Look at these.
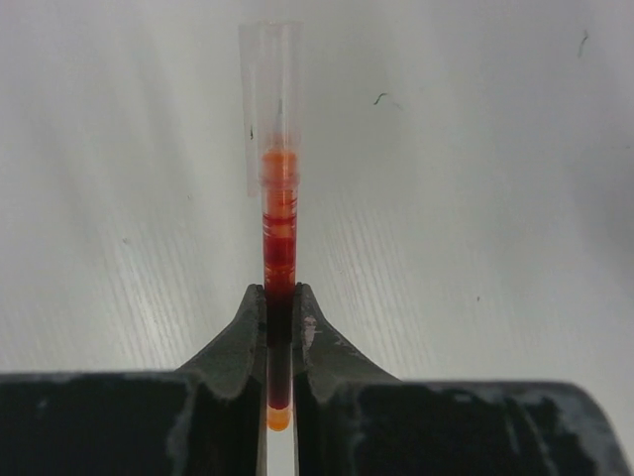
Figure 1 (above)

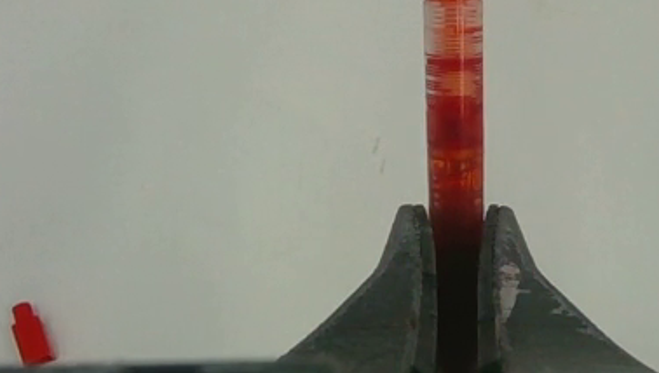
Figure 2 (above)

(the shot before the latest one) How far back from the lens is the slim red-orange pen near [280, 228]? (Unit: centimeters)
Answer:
Approximately 12.3 centimeters
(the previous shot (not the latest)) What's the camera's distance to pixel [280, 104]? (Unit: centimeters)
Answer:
Approximately 24.4 centimeters
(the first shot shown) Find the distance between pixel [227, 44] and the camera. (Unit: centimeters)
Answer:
Approximately 23.7 centimeters
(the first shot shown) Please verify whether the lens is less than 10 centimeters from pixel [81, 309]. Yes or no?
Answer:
No
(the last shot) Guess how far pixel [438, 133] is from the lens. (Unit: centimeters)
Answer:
Approximately 12.3 centimeters
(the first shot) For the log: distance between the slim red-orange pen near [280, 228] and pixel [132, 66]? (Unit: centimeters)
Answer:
Approximately 16.6 centimeters
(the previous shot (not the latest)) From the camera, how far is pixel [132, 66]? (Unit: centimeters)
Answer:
Approximately 22.8 centimeters
